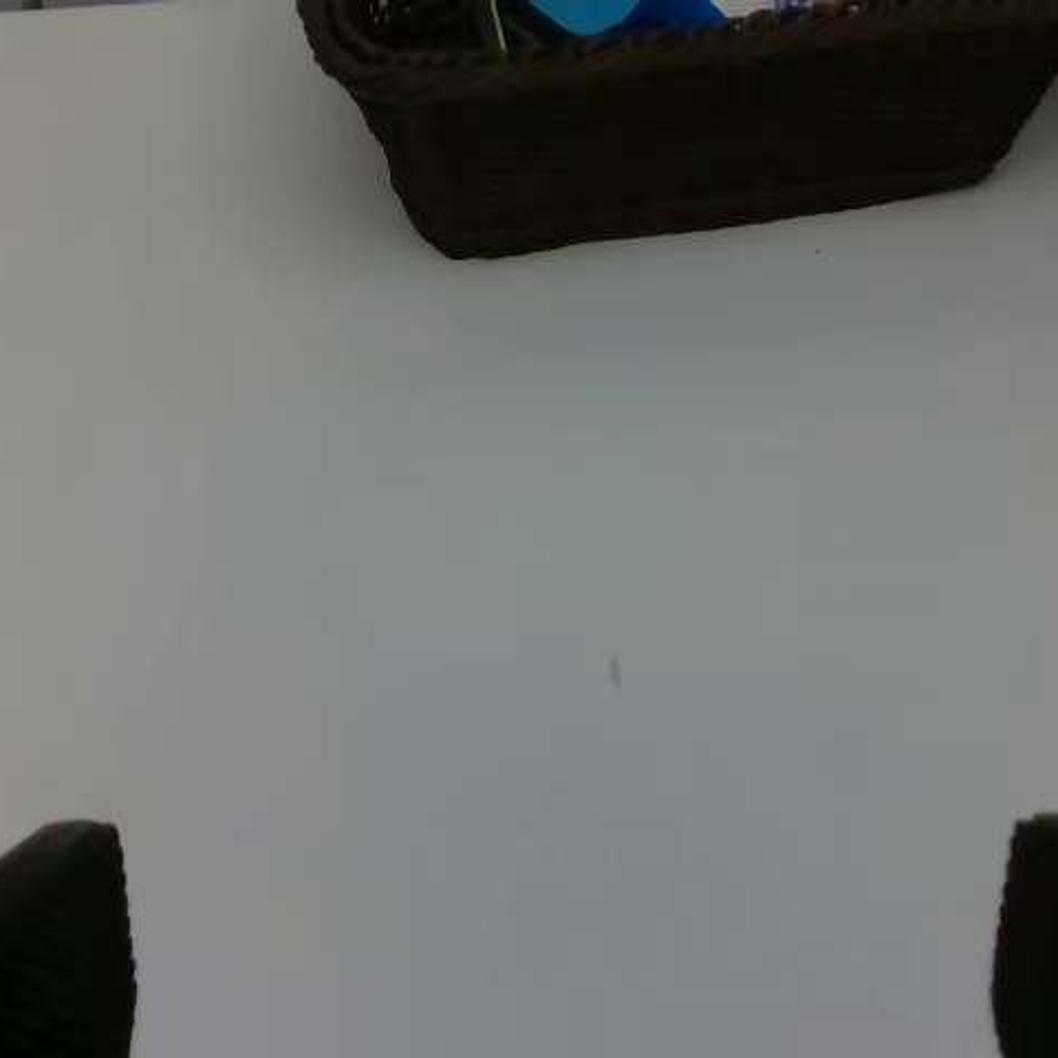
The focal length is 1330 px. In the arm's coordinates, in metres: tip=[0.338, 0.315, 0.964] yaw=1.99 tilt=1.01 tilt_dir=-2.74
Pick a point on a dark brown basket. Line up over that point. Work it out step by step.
Dark brown basket: pixel (772, 115)
Going straight down, the gripper lands: below the picture
Error right in the picture: about 0.092 m
Error up in the picture: about 0.357 m
Picture right, in the arm's axes = (cos(yaw), sin(yaw)) = (cos(1.99), sin(1.99)) = (-0.407, 0.913)
Picture up, in the arm's axes = (-sin(yaw), cos(yaw)) = (-0.913, -0.407)
Move = error right * picture right + error up * picture up = 0.092 * (-0.407, 0.913) + 0.357 * (-0.913, -0.407) = (-0.363, -0.061) m
New position = tip + move = (0.338, 0.315) + (-0.363, -0.061) = (-0.025, 0.254) m
Distance to move = sqrt((-0.363)^2 + (-0.061)^2) = 0.368 m
Lined up to begin with (within 0.02 m)? 0.368 >= 0.02, so no
